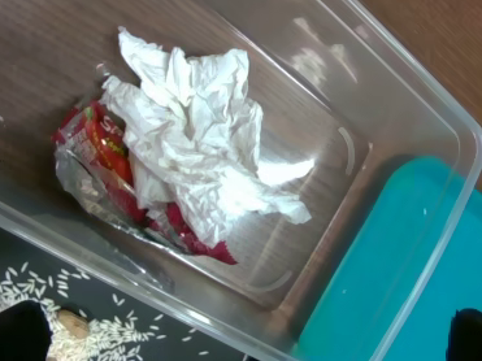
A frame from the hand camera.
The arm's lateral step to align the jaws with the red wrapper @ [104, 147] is 8.6 centimetres to the left.
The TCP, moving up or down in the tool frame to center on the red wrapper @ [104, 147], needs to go 2.3 centimetres down.
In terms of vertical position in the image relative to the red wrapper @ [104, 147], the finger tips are further down.
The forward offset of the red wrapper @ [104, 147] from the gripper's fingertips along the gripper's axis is 16.3 centimetres.
